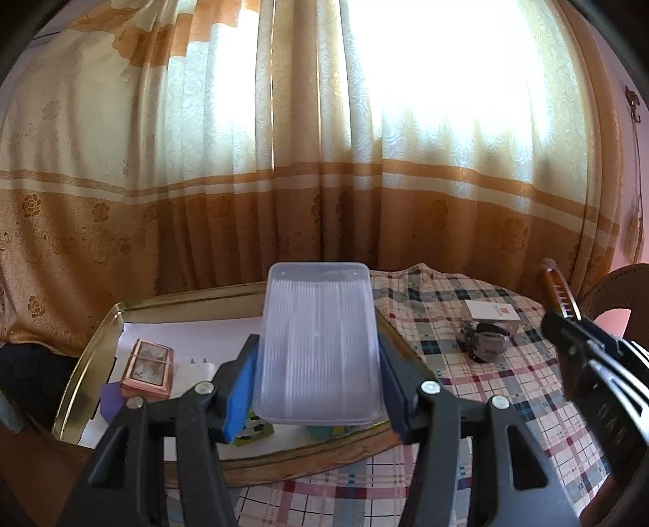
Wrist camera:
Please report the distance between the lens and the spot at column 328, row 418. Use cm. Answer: approx. 8.4 centimeters
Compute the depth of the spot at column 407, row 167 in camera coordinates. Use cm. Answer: approx. 49.1 centimeters
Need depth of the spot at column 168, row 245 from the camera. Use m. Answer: approx. 1.017 meters
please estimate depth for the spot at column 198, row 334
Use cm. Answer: approx. 25.2 centimeters
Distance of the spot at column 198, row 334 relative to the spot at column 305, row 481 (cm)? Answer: approx. 19.3 centimeters
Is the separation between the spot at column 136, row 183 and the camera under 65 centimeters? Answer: no
